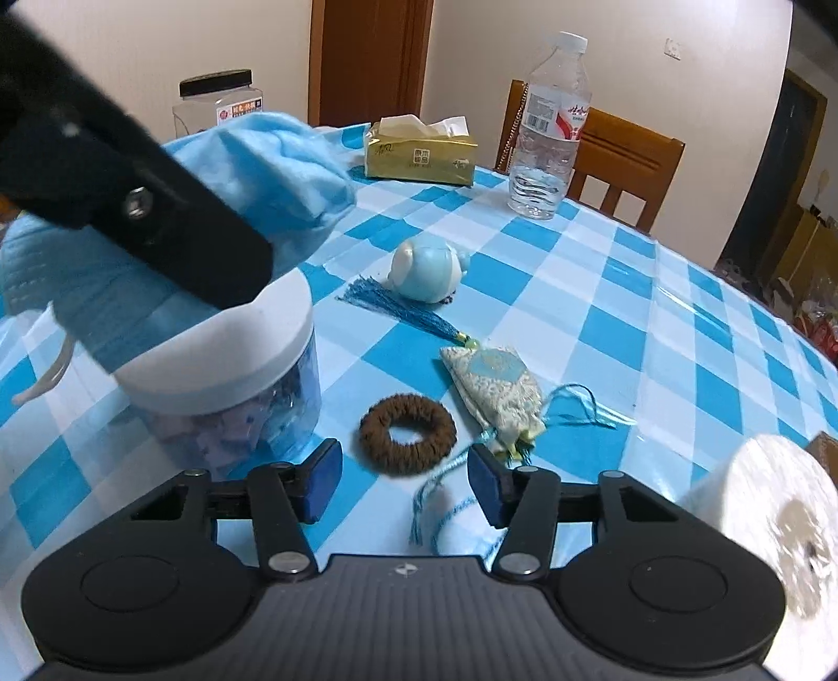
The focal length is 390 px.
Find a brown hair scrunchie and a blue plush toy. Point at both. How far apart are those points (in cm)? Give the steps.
Brown hair scrunchie: at (420, 412), depth ≈ 20.0 cm
Blue plush toy: at (426, 270), depth ≈ 24.8 cm
Offset in the image plane ≈ 8.5 cm
Depth offset = 24.8 - 20.0 = 4.8 cm
Distance = √(offset in the image plane² + depth offset²) = √(8.5² + 4.8²) = 9.8 cm
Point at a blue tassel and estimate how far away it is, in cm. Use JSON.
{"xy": [365, 292], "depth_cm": 28.0}
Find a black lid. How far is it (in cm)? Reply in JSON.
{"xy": [231, 79], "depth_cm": 32.9}
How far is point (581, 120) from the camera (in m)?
0.324
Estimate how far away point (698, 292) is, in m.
0.361
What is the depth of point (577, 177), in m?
0.721
